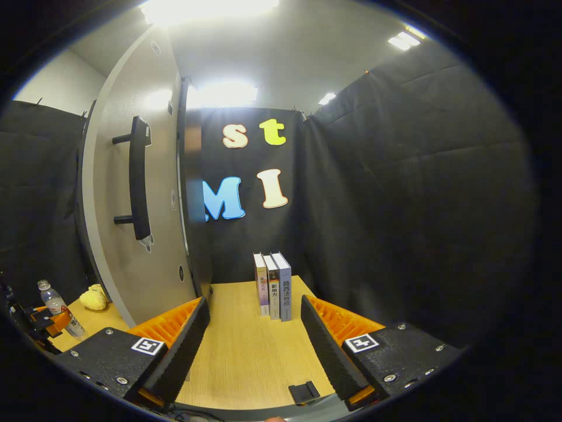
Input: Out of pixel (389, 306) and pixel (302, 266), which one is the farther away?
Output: pixel (302, 266)
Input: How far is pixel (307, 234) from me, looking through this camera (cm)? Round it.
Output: 121 cm
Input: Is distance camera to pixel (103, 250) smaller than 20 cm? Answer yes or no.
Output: yes
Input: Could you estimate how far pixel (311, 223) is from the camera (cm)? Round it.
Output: 120 cm
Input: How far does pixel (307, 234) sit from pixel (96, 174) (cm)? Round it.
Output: 118 cm
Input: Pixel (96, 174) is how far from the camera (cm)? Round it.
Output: 10 cm
